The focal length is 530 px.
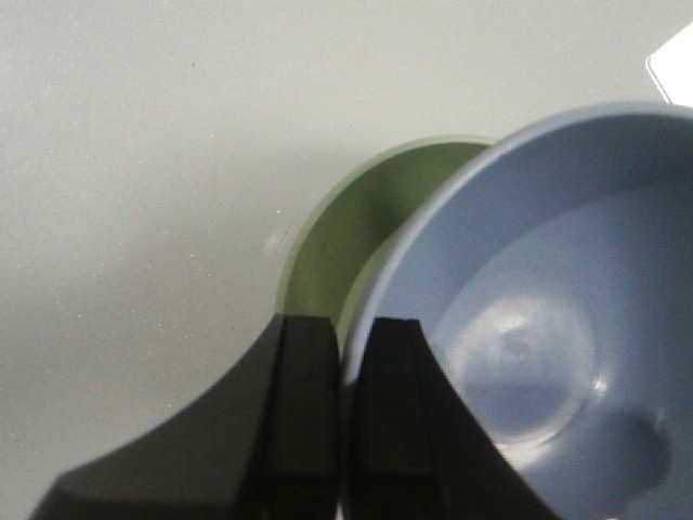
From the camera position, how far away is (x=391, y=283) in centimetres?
12.9

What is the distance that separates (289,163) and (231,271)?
5.3cm

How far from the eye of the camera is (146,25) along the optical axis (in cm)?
22.0

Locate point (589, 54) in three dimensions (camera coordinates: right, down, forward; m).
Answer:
(0.121, -0.090, 0.268)

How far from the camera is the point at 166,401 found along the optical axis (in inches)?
8.55

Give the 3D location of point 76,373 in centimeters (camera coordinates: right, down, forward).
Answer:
(-10.6, 5.4, 21.0)

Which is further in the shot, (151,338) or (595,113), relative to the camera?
(151,338)

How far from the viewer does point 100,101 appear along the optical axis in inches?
8.45

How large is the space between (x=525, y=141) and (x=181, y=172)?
149 mm

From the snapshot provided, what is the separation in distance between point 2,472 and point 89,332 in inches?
2.38

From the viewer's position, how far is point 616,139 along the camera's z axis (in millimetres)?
127

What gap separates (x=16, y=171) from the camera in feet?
0.679

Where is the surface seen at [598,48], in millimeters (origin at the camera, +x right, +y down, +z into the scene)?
(126, -94, 269)

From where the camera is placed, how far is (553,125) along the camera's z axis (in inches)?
4.70

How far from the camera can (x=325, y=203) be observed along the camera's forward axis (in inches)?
6.86

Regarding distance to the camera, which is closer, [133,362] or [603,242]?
[603,242]

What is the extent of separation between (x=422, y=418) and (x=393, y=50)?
7.75 inches

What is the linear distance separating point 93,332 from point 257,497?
6.63 inches

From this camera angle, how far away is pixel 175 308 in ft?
0.718

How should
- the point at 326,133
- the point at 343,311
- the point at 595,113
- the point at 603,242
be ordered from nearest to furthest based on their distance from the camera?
the point at 595,113 < the point at 603,242 < the point at 343,311 < the point at 326,133

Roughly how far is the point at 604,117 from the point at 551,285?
2.14 inches

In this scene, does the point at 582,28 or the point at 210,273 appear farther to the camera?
the point at 582,28

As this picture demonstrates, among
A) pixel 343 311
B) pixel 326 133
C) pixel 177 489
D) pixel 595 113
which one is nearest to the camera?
pixel 177 489
